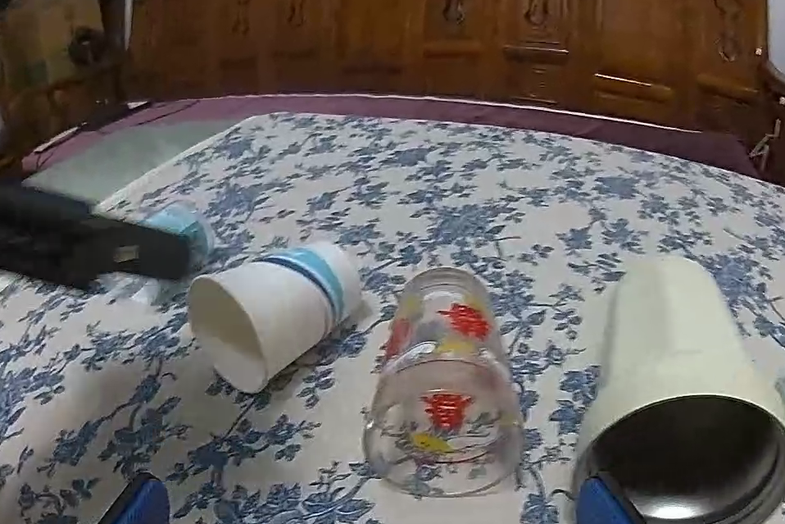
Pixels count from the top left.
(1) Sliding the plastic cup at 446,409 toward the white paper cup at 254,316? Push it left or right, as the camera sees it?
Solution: Left.
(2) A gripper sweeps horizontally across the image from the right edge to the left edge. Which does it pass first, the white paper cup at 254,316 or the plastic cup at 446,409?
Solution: The plastic cup.
